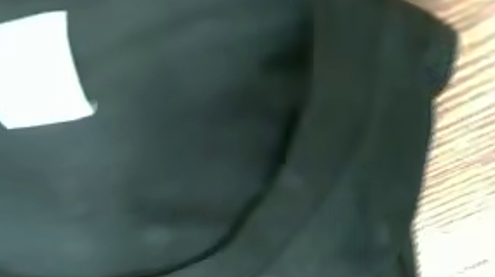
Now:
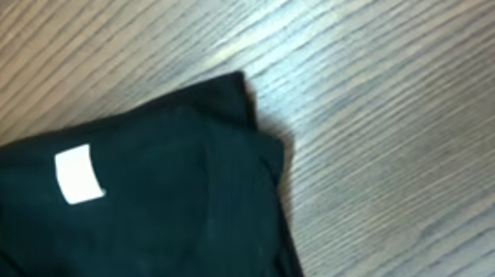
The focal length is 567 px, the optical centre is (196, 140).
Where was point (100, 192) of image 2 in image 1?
[86, 108]
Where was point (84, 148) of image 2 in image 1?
[55, 20]
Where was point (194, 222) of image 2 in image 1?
[256, 171]
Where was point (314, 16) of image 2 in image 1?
out of view
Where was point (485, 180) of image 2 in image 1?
out of view
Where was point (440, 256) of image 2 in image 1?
out of view
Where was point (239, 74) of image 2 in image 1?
out of view
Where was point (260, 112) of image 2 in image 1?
out of view
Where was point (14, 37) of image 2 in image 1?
out of view
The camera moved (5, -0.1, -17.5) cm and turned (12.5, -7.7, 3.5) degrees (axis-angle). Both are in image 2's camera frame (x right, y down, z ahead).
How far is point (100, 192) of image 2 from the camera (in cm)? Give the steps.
Same point in image 1: (86, 108)
Lens distortion: small
Without the rotation = (86, 108) rotated by (-12.5, 7.7, -3.5) degrees = (165, 237)
Shift in x = 165 − 100 = 65 px
Pixels from centre = 165 − 196 = -31 px
Depth = (focal length × move right − pixels from centre × move ahead) ÷ shift = (567 × 5 − (-31) × (-17.5)) ÷ 65 = (2835 − 542.5) ÷ 65 = 2292.5 ÷ 65 = 35.3 cm
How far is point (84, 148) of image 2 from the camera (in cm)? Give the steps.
Same point in image 1: (55, 20)
Lens distortion: small
Without the rotation = (55, 20) rotated by (-12.5, 7.7, -3.5) degrees = (133, 153)
Shift in x = 133 − 84 = 49 px
Pixels from centre = 133 − 196 = -63 px
Depth = (focal length × move right − pixels from centre × move ahead) ÷ shift = (567 × 5 − (-63) × (-17.5)) ÷ 49 = (2835 − 1102.5) ÷ 49 = 1732.5 ÷ 49 = 35.4 cm
